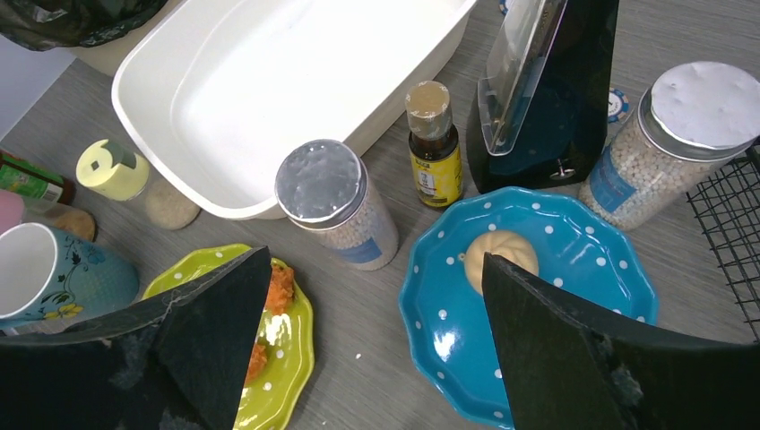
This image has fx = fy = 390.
The distance separating the blue plate @ (590, 264) from the fingertips is 24.9 centimetres.
Seen from the wrist camera, the bottle @ (434, 134) is offset from the fingertips by 3.7 centimetres to the right.
Distance from the claw tips to the yellow lid @ (112, 169) is estimated at 29.9 centimetres.
The forward offset of the bottle @ (434, 134) from the gripper's fingertips along the approach axis is 12.0 centimetres.
